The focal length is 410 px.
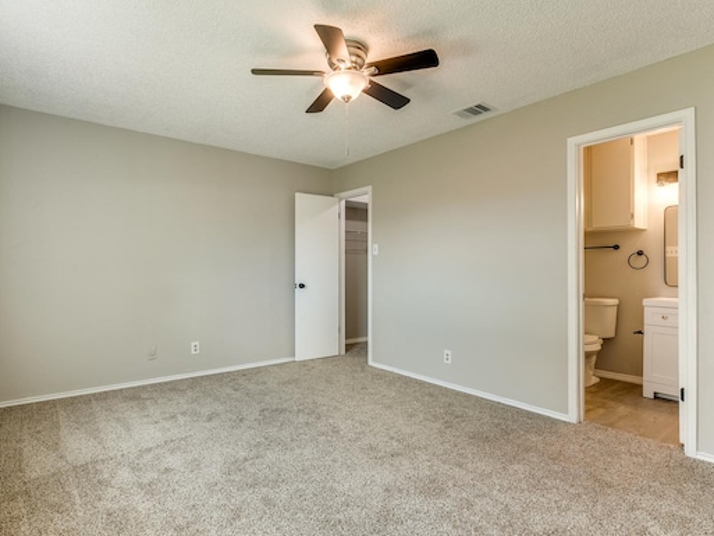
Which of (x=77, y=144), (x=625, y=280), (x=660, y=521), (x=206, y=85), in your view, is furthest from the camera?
(x=625, y=280)

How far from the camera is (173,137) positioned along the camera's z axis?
4079mm

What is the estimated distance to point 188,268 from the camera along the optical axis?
13.8 ft

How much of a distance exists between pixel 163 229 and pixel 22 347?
151 cm

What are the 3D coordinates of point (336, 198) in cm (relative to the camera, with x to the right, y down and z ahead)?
(-27, -91, 529)

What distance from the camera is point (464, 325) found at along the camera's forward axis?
3.78 meters

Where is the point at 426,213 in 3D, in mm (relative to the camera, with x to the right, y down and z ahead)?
(708, -557, 4148)

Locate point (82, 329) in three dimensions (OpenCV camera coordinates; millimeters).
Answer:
(-2457, 546, 3623)

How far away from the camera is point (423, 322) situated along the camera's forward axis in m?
4.18

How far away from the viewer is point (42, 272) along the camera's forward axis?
345 centimetres

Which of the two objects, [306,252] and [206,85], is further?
[306,252]

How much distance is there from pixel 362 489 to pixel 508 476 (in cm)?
80

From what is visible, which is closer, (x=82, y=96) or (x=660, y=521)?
(x=660, y=521)

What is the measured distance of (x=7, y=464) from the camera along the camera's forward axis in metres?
2.33

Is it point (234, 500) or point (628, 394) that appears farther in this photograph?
point (628, 394)

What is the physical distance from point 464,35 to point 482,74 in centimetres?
52

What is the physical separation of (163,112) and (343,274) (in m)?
2.81

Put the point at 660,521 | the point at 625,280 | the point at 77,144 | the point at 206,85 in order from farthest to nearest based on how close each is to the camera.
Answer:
the point at 625,280 → the point at 77,144 → the point at 206,85 → the point at 660,521

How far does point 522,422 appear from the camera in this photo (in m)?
3.02

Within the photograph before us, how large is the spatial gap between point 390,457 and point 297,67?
2542 millimetres

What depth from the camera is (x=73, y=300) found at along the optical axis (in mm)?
3584

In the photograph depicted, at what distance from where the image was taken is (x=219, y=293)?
4.42 metres

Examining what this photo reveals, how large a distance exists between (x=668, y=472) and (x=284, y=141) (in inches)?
157
